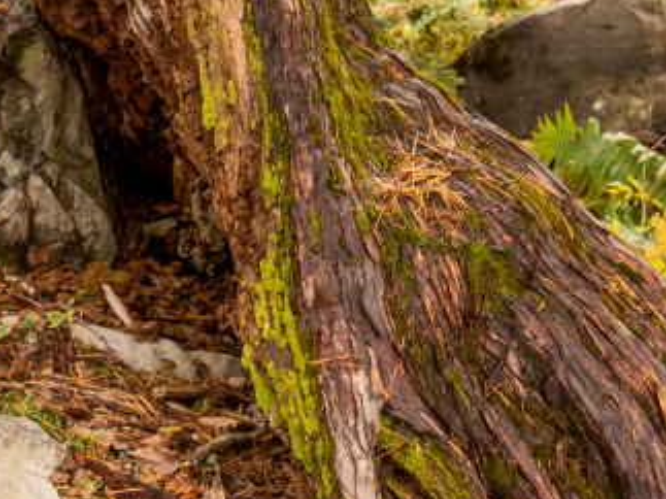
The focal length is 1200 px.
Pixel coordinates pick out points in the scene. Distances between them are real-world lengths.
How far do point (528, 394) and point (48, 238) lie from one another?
77.9 inches

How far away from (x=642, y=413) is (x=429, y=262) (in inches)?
29.6

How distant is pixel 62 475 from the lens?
136 inches

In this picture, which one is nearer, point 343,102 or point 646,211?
point 343,102

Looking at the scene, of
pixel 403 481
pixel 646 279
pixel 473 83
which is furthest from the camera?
pixel 473 83

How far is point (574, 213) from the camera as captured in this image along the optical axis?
3960 millimetres

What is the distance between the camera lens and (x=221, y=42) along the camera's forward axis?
3.75 metres

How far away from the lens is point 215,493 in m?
3.59

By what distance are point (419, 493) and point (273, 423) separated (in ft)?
1.45

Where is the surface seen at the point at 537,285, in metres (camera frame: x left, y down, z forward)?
(-0.62, 0.10, 3.66)

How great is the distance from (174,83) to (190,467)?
4.04ft

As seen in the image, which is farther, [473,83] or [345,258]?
[473,83]

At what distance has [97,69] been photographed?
4.61 m

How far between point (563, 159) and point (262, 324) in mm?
2396

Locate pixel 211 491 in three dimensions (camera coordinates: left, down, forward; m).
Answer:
(0.36, 0.70, 3.61)

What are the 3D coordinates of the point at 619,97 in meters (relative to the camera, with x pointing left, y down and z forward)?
(-1.43, -0.76, 5.96)

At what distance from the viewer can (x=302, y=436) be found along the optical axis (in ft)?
10.8

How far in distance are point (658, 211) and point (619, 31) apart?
3.48ft

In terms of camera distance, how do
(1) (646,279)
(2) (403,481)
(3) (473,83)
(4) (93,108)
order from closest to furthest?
(2) (403,481) → (1) (646,279) → (4) (93,108) → (3) (473,83)

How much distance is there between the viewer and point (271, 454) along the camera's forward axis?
3.81 metres

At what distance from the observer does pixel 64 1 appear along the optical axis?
14.3 feet

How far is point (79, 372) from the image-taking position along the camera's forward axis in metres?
3.99

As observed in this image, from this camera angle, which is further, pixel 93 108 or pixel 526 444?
pixel 93 108
